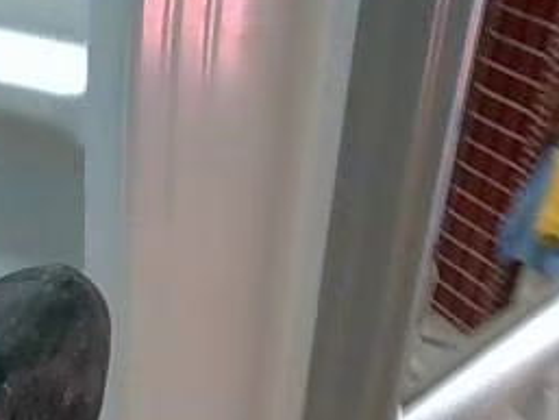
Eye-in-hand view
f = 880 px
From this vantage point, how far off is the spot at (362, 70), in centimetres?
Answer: The spot at (362, 70) sits about 25 cm away.
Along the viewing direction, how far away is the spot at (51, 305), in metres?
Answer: I'd estimate 0.09 m.
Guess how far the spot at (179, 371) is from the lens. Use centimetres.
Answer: It's 24 cm away.
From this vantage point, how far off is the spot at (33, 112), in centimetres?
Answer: About 21 cm from the camera.
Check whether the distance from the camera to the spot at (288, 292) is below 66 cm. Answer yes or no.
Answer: Yes.
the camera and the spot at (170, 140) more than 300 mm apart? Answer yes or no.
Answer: No.
